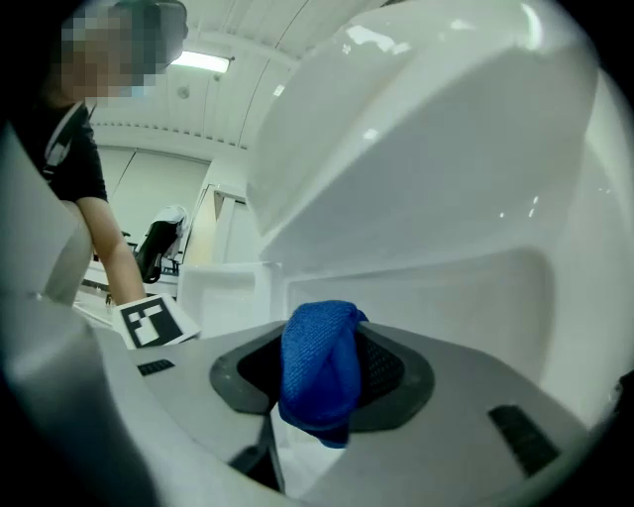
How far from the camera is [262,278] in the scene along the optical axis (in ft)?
0.699

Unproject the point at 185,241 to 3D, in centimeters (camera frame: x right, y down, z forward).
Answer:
(-158.0, -12.0, 143.6)

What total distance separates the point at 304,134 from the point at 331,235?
0.197ft

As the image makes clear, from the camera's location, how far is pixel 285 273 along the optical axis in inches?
8.04

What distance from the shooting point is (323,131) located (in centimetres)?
5.6

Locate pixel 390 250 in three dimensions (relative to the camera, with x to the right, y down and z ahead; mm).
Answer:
(39, -1, 76)

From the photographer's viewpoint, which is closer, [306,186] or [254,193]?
[306,186]

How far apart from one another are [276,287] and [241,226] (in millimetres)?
543

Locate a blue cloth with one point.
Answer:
(317, 366)

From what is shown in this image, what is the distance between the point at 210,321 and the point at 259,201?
0.305 m

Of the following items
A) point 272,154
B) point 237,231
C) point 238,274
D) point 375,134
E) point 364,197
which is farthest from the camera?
point 237,231

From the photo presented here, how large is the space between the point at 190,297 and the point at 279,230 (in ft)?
1.122

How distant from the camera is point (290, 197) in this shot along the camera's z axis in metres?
0.097

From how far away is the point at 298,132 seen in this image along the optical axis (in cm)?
6.2

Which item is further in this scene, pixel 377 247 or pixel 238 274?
pixel 238 274

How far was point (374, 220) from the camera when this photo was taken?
2.80 inches

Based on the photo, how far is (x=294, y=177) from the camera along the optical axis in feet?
0.277

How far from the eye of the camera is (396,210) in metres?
0.061
